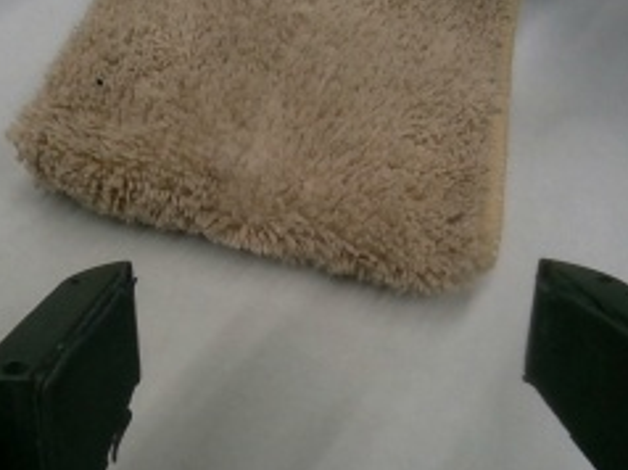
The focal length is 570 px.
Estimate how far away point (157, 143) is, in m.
0.148
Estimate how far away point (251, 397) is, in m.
0.136
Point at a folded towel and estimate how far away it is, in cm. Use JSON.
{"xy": [283, 106], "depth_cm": 16.2}
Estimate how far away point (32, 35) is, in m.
0.185
